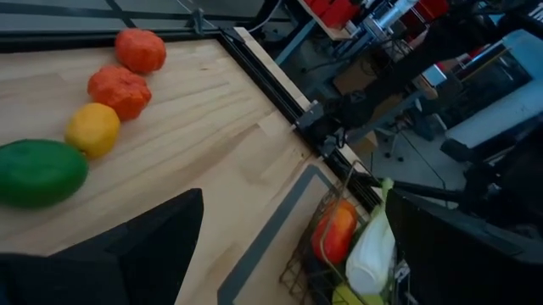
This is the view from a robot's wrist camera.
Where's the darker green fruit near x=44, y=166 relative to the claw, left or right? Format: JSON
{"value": "left"}
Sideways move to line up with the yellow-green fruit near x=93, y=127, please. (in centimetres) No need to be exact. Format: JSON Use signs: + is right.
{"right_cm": -22}
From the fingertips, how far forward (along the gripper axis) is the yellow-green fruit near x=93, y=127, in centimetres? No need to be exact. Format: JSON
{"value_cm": 21}
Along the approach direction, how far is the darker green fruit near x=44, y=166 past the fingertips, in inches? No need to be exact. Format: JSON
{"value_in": 5}
